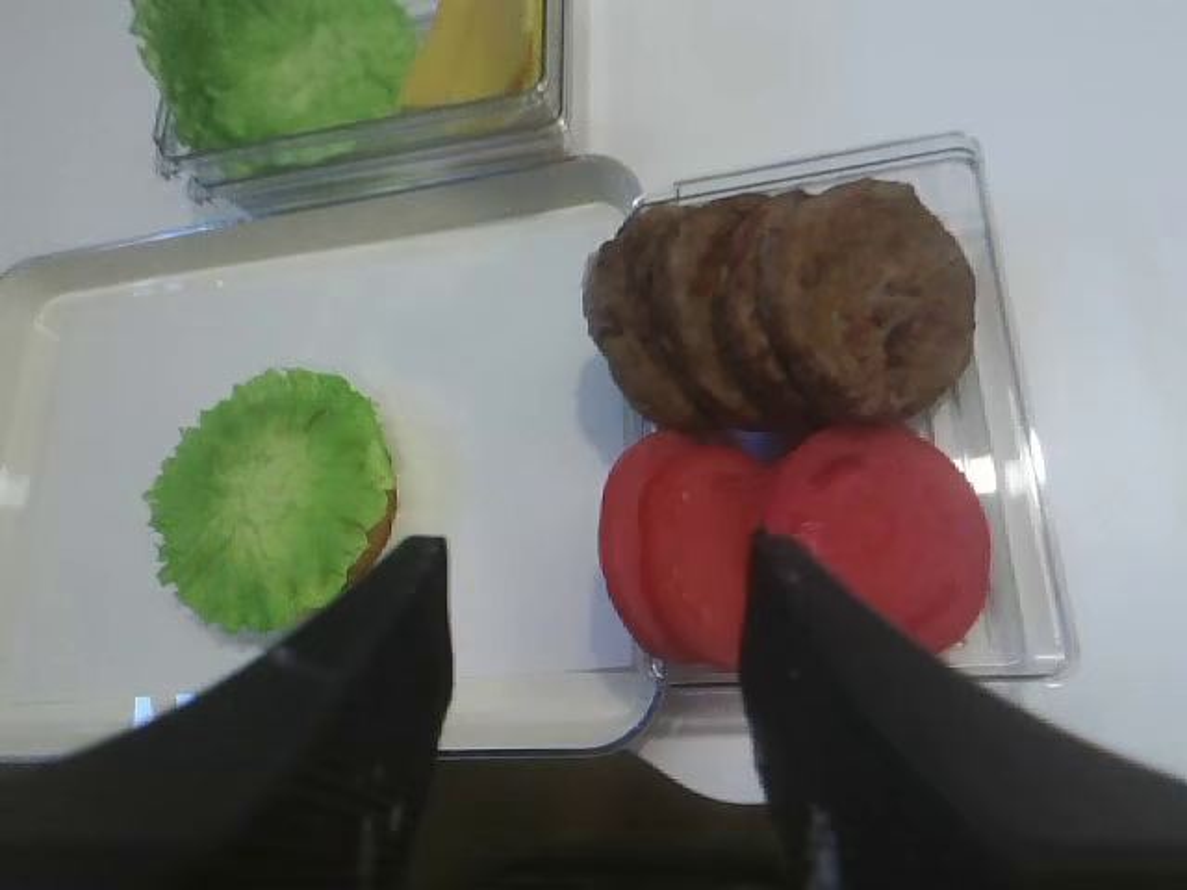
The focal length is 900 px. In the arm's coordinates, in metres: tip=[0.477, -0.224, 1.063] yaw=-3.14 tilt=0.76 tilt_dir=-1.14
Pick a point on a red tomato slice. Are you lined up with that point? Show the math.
Red tomato slice: pixel (620, 538)
Spot straight below the gripper: (825, 662)
Error right in the image ≈ -0.054 m
Error up in the image ≈ 0.036 m
Image right, in the arm's axes = (cos(yaw), sin(yaw)) = (cos(-3.14), sin(-3.14)) = (-1.000, -0.002)
Image up, in the arm's axes = (-sin(yaw), cos(yaw)) = (0.002, -1.000)
Move = error right · image right + error up · image up = -0.054 · (-1.000, -0.002) + 0.036 · (0.002, -1.000) = (0.054, -0.036) m
Target = tip + move = (0.477, -0.224) + (0.054, -0.036) = (0.531, -0.260) m
Distance to move = √(0.054² + (-0.036)²) = 0.065 m
Lined up (within 0.02 m)? 0.065 ≥ 0.02, so no
